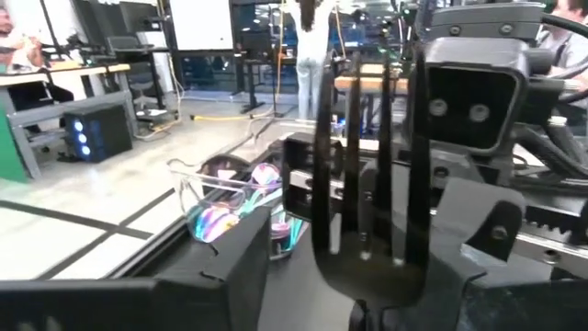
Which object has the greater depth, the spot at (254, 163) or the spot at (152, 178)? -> The spot at (152, 178).
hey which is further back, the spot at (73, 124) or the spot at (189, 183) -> The spot at (73, 124).
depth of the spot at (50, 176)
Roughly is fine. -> 2.5m.
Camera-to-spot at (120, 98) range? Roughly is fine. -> 3.0m.
